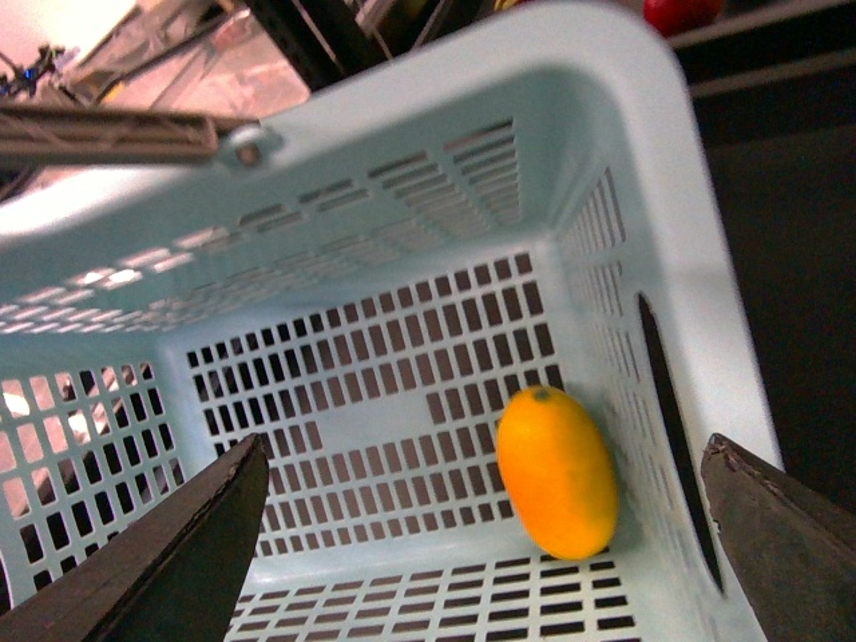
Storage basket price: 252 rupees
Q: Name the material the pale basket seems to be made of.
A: The basket seems to be made of plastic.
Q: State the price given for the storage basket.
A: The storage basket's price is 252 rupees.
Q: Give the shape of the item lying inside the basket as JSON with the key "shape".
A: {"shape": "oval"}
Q: What left-right and up-down translation of the end effector aligns it with the mango seen at (x=555, y=468), leaving depth alone, in centimeters? Reply in plain English.
A: 6.4 centimetres to the right and 15.1 centimetres down to line up with the mango seen at (x=555, y=468).
Q: What's the approach-axis offset to the mango seen at (x=555, y=468) from the fingertips, in centimeters? Tell me briefly.
A: That'd be 14.6 centimetres.
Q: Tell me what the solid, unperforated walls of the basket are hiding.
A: The basket's walls aren't solid; they are full of slots and openings.
